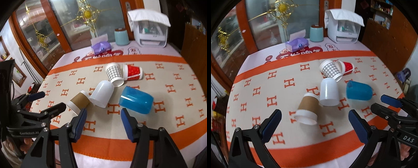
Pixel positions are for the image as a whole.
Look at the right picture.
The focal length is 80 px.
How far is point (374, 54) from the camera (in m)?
0.518
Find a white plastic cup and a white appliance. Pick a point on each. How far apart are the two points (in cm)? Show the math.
White plastic cup: pixel (329, 93), depth ≈ 24.4 cm
White appliance: pixel (344, 28), depth ≈ 45.0 cm
Gap across the image ≈ 50.4 cm
Depth gap = 45.0 − 24.4 = 20.6 cm
Distance = √(gap across the image² + depth gap²) = √(50.4² + 20.6²) = 54.4 cm
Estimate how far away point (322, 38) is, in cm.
54.6
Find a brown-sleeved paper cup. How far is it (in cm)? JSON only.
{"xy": [307, 109], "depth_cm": 20.5}
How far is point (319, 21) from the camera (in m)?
0.516
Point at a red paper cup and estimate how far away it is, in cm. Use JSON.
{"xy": [348, 68], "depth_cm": 31.7}
